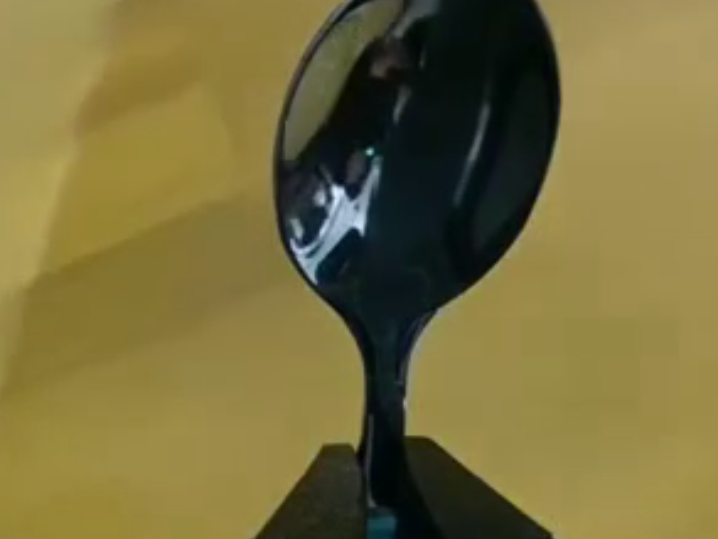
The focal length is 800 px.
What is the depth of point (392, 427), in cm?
10.0
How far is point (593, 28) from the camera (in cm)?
15.2
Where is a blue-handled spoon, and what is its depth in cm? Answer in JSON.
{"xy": [414, 119], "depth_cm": 9.5}
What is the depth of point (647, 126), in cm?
15.5
